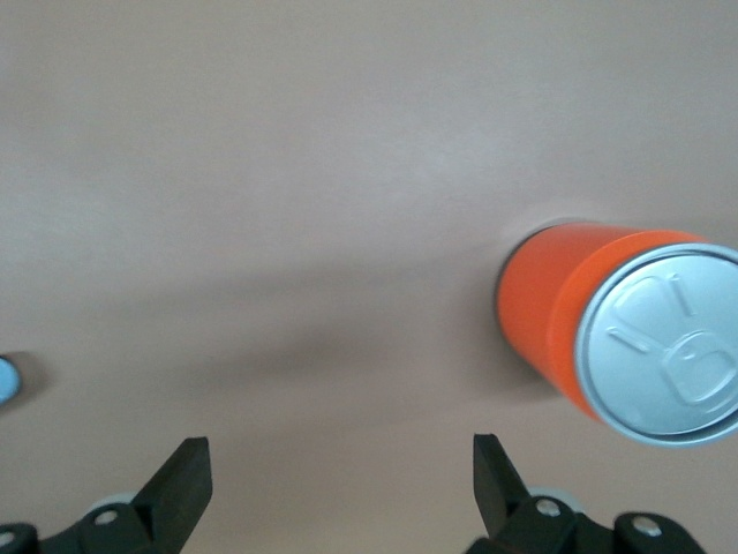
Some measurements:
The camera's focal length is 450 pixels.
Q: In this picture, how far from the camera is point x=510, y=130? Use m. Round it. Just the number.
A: 0.51
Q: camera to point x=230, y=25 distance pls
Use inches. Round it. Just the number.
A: 20
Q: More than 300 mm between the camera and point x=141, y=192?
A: Yes
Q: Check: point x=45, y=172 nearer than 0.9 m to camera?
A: Yes
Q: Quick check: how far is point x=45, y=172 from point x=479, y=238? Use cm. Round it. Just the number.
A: 52
